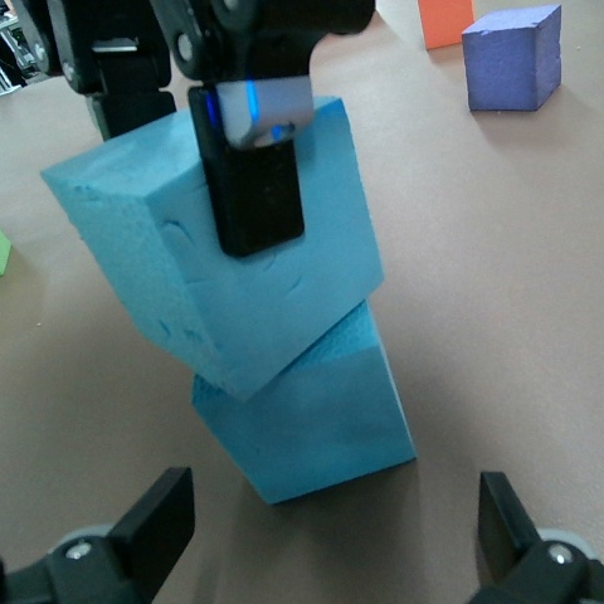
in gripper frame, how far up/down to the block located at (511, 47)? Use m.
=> Up: 0.228 metres.
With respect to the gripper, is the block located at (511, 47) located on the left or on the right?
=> Right.
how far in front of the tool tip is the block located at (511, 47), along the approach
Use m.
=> Around 0.225 metres.
